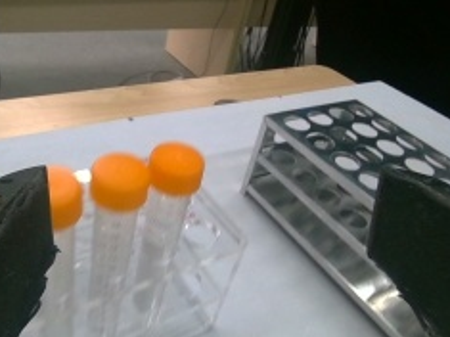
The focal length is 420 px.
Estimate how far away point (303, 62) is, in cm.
155.0
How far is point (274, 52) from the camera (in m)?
1.491
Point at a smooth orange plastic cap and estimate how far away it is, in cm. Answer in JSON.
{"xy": [175, 159], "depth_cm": 15.5}
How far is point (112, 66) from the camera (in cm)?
208.4
